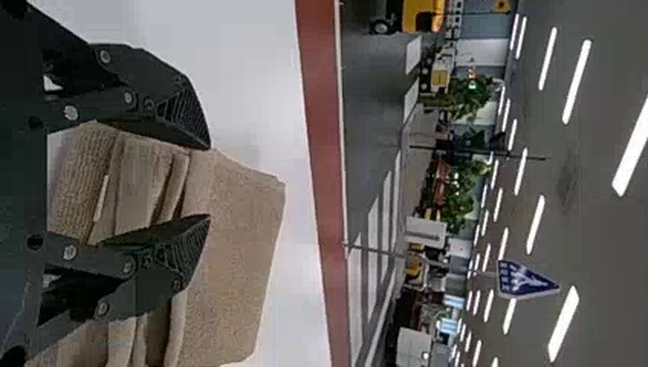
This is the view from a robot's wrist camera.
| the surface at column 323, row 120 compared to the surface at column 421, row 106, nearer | surface at column 323, row 120 |
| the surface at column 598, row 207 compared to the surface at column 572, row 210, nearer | surface at column 598, row 207 |
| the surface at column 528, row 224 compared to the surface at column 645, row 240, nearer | surface at column 645, row 240 |
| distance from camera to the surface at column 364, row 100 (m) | 3.89 |
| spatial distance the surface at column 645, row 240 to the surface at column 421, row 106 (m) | 5.98 |
